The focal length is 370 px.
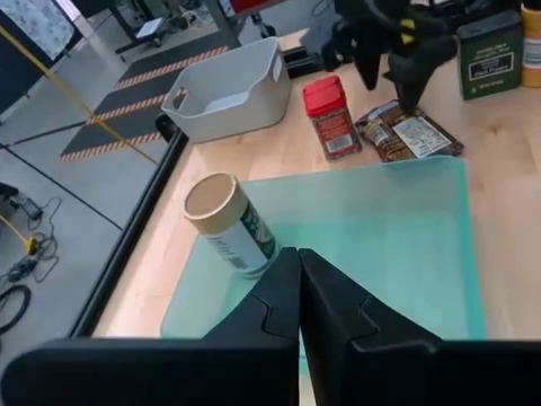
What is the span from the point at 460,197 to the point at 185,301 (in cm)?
26.2

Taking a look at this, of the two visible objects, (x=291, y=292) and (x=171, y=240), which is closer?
(x=291, y=292)

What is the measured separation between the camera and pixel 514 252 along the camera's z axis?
30.7 centimetres

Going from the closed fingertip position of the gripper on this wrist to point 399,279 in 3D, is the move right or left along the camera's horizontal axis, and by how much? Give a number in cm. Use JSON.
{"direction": "right", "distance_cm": 10.9}

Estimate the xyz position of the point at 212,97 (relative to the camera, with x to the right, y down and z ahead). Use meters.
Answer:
(-0.112, -0.203, 0.703)

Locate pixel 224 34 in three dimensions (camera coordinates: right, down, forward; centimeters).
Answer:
(-28.6, -105.0, 227.1)

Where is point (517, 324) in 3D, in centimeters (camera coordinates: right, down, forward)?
(18.5, 9.1, 27.3)

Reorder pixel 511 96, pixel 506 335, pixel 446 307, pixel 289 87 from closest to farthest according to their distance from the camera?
pixel 506 335
pixel 446 307
pixel 511 96
pixel 289 87

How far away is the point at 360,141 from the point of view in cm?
47.4

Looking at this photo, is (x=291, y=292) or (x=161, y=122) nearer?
(x=291, y=292)

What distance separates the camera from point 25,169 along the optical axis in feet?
10.49

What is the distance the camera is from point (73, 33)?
4.87 metres

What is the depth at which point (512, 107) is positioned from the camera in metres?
0.41

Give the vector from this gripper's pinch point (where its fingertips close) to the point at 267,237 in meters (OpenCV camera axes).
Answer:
(-0.011, 0.016, 0.270)

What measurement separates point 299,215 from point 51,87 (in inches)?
206.59

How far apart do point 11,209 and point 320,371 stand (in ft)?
10.83

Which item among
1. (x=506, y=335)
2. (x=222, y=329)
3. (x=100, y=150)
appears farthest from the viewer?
(x=100, y=150)

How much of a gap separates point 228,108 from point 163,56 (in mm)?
3459

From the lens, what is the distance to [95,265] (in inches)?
75.28

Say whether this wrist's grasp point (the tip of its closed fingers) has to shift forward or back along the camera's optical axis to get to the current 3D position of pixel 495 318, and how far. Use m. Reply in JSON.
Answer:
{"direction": "forward", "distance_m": 0.172}

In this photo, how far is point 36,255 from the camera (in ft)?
7.26

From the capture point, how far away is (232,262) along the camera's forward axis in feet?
1.22

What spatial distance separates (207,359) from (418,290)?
1.051ft

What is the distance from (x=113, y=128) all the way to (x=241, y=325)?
327.1cm

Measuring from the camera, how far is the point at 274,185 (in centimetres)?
40.4

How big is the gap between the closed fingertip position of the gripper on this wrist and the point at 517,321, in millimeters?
251

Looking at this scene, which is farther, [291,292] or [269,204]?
[269,204]
